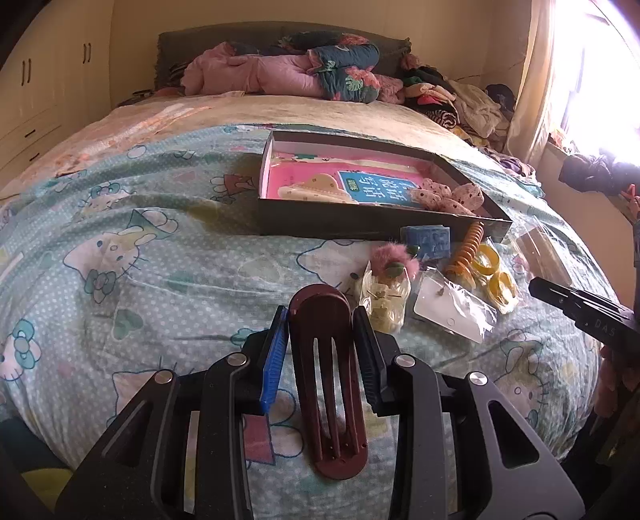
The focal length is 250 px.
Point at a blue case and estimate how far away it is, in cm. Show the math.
Position in the image: (426, 240)
Edge pixels: (424, 225), (425, 263)
Apparent size = √((425 - 424)² + (263 - 225)²) = 38 px
Physical size ≈ 3.2 cm
Depth = focal length · physical size / apparent size = 250 · 3.2 / 38 = 21.1 cm
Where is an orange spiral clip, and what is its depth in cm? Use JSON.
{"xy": [466, 252], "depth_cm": 20.0}
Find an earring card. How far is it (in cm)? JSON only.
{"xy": [452, 314], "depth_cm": 16.4}
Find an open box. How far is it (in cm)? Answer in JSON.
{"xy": [360, 224], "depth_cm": 21.0}
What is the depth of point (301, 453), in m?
0.10
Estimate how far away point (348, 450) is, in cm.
10.3
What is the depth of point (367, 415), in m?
0.12
